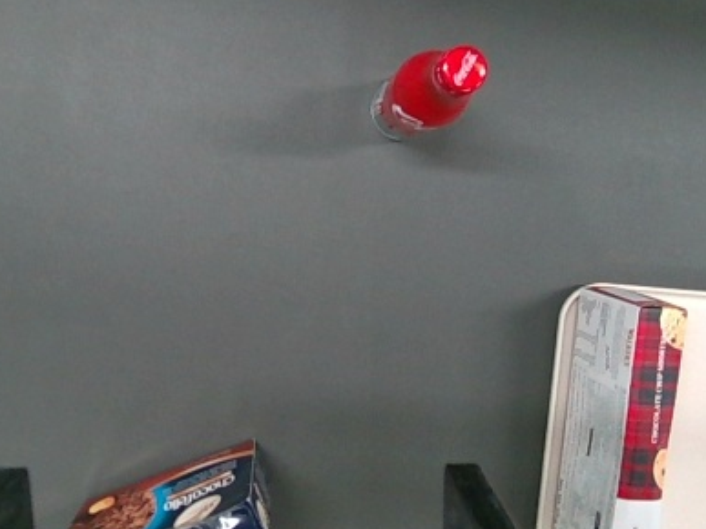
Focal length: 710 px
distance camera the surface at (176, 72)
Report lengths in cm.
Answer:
57.7
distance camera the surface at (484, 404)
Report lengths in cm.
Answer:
64.4
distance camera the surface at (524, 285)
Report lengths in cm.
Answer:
63.5
